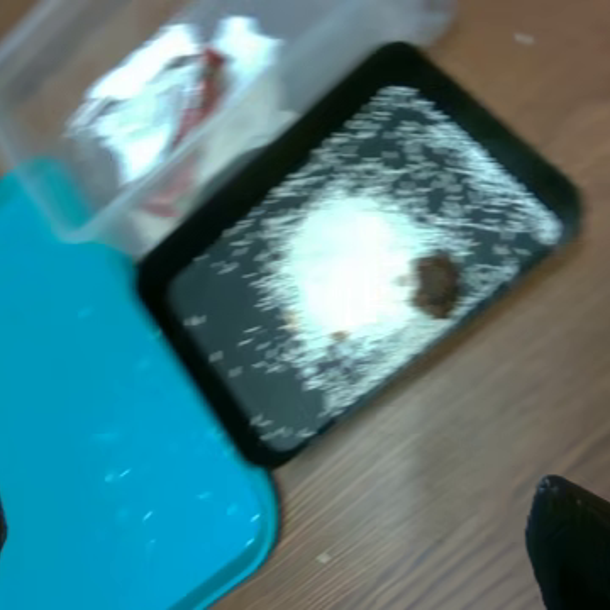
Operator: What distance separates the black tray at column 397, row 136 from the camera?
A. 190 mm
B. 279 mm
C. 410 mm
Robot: C. 410 mm
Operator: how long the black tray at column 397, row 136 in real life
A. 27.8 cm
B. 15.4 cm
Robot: A. 27.8 cm
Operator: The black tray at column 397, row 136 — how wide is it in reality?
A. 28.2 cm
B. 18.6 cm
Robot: B. 18.6 cm
